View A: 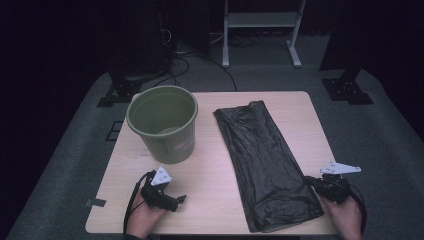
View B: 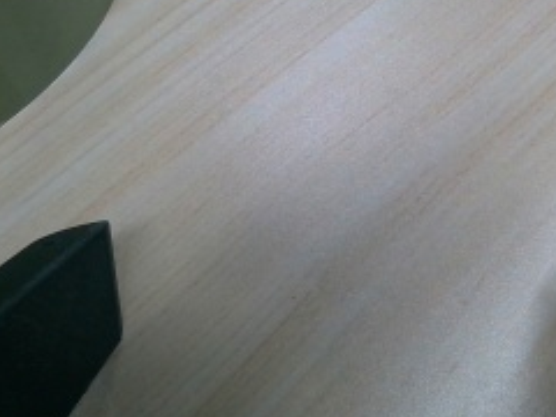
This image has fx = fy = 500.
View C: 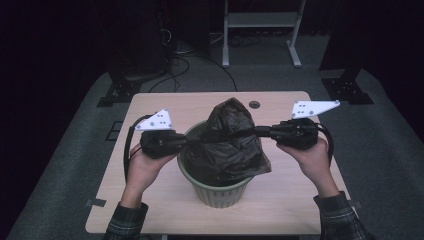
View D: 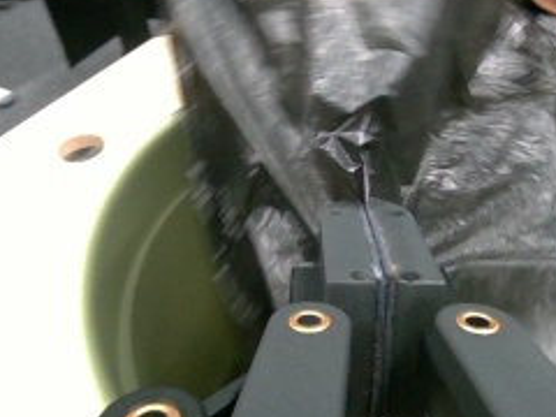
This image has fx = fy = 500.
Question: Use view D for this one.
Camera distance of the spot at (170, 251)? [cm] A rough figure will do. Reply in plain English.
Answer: Depth: 20 cm.

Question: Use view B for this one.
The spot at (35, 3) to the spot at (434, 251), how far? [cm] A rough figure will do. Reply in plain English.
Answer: 10 cm

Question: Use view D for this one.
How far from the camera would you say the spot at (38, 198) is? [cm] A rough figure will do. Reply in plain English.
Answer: I'd say 47 cm.

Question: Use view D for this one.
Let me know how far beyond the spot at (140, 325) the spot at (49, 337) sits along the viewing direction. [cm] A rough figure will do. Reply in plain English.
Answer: Approximately 18 cm.

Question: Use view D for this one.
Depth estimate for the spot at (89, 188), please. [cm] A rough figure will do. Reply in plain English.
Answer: Roughly 47 cm from the viewpoint.

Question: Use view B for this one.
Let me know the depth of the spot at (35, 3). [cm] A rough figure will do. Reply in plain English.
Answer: Roughly 12 cm from the viewpoint.

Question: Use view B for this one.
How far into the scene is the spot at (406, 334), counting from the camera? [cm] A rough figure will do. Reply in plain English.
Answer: About 10 cm from the camera.

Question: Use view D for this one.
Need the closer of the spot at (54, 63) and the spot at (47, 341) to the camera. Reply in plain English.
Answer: The spot at (47, 341).

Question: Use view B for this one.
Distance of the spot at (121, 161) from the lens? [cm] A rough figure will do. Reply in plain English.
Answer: Maybe 12 cm.

